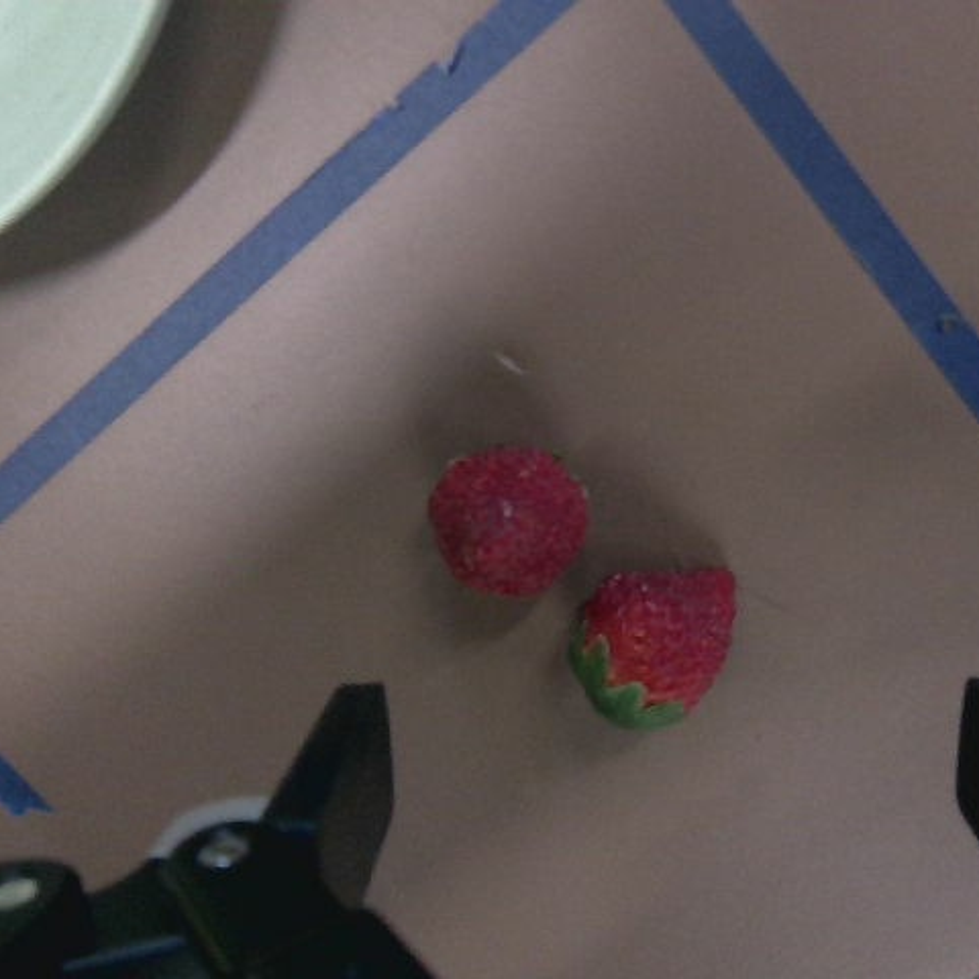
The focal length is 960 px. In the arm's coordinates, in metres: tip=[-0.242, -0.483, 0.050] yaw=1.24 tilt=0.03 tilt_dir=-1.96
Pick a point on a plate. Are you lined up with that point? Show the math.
Plate: pixel (35, 76)
Where the gripper would land: (669, 661)
Offset right in the picture ≈ -0.119 m
Offset up in the picture ≈ 0.112 m
Picture right, in the arm's axes = (cos(yaw), sin(yaw)) = (cos(1.24), sin(1.24)) = (0.325, 0.946)
Picture up, in the arm's axes = (-sin(yaw), cos(yaw)) = (-0.946, 0.325)
Move = offset right × picture right + offset up × picture up = -0.119 × (0.325, 0.946) + 0.112 × (-0.946, 0.325) = (-0.145, -0.076) m
Target = tip + move = (-0.242, -0.483) + (-0.145, -0.076) = (-0.387, -0.559) m
Distance to move = √((-0.145)² + (-0.076)²) = 0.164 m
Lined up (within 0.02 m)? 0.164 ≥ 0.02, so no
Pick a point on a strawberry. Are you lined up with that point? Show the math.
Strawberry: pixel (651, 643)
Where the gripper would land: (669, 661)
Offset right in the picture ≈ -0.003 m
Offset up in the picture ≈ 0.003 m
Picture right, in the arm's axes = (cos(yaw), sin(yaw)) = (cos(1.24), sin(1.24)) = (0.325, 0.946)
Picture up, in the arm's axes = (-sin(yaw), cos(yaw)) = (-0.946, 0.325)
Move = offset right × picture right + offset up × picture up = -0.003 × (0.325, 0.946) + 0.003 × (-0.946, 0.325) = (-0.004, -0.002) m
Target = tip + move = (-0.242, -0.483) + (-0.004, -0.002) = (-0.246, -0.485) m
Distance to move = √((-0.004)² + (-0.002)²) = 0.004 m
Lined up (within 0.02 m)? 0.004 < 0.02, so yes
